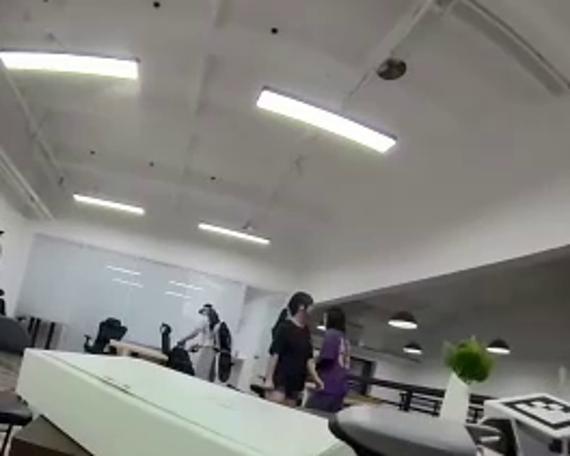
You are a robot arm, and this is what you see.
Quick one: depth of pixel x=197, y=87 in cm? A rough figure will do.
Answer: 368 centimetres
distance from pixel x=275, y=191 to pixel x=197, y=87 in cm? A rough figure will do.
Answer: 248 centimetres
Is pixel x=415, y=191 less than 700 centimetres from the camera?
Answer: Yes
Quick sanity check: pixel x=255, y=223 more than 400 centimetres out from the camera?
Answer: Yes
Please report the distance between the lens and pixel x=275, y=191. Report lengths in cm. A rough figure will do.
Answer: 582 centimetres
Does pixel x=212, y=16 lie beyond 380 centimetres of the camera?
Answer: No
Camera-to-pixel x=348, y=277 range in cm? A rough figure will do.
Answer: 556 centimetres
